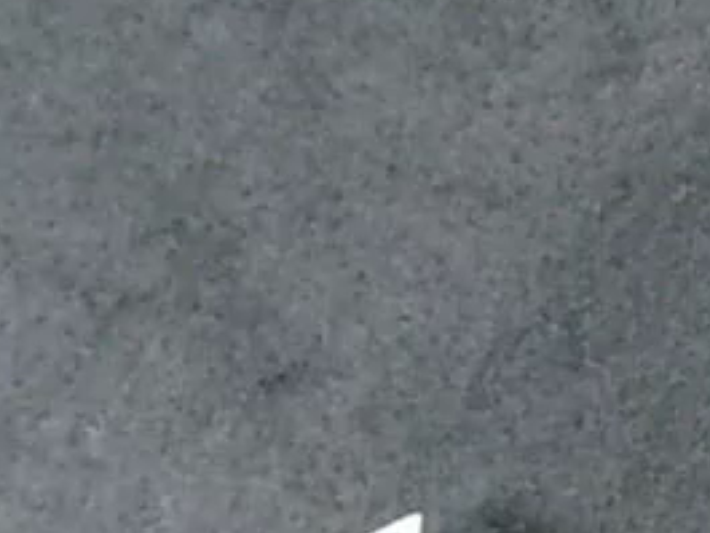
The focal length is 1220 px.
depth to the spot at pixel x=81, y=459 (inches): 5.3
the spot at pixel x=346, y=453 to the spot at pixel x=341, y=269 straight line (inches): 0.8
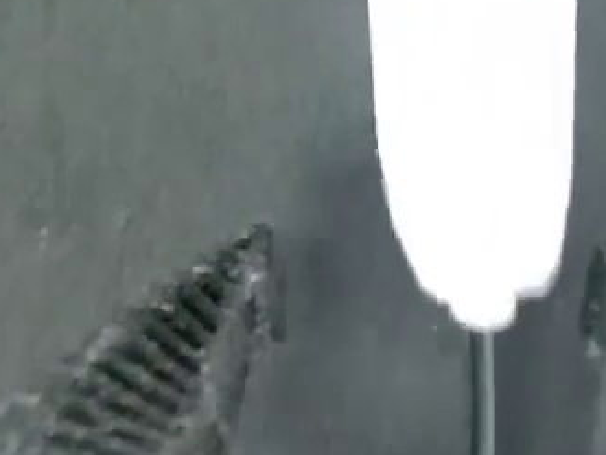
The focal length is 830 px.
depth to the spot at pixel x=291, y=107 (inches): 5.0
the spot at pixel x=288, y=207 to the spot at pixel x=352, y=251 straight line (inches): 0.5
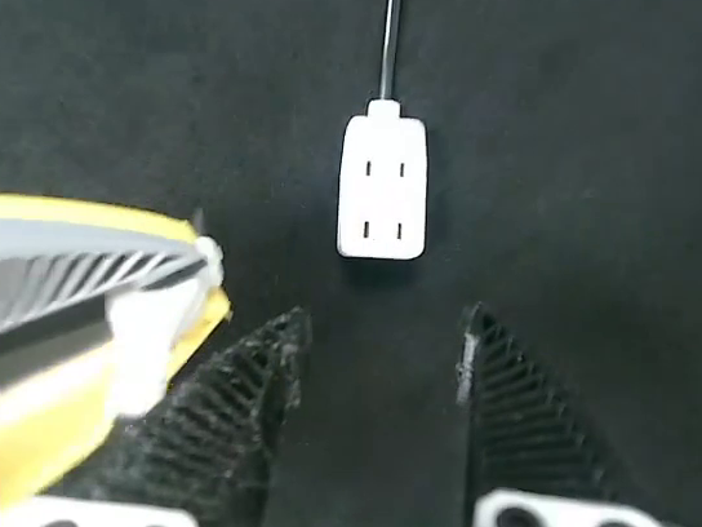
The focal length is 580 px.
depth to the spot at pixel x=258, y=119 (inches): 8.8
the spot at pixel x=20, y=466 to the spot at pixel x=336, y=314 straight line (inches): 5.2
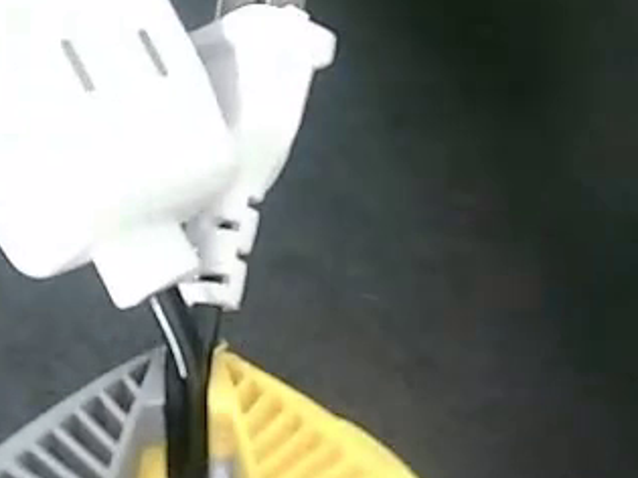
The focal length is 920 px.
depth to the spot at pixel x=632, y=292 (inches): 8.1
the spot at pixel x=529, y=35 to the spot at pixel x=632, y=292 straight line (inches): 2.3
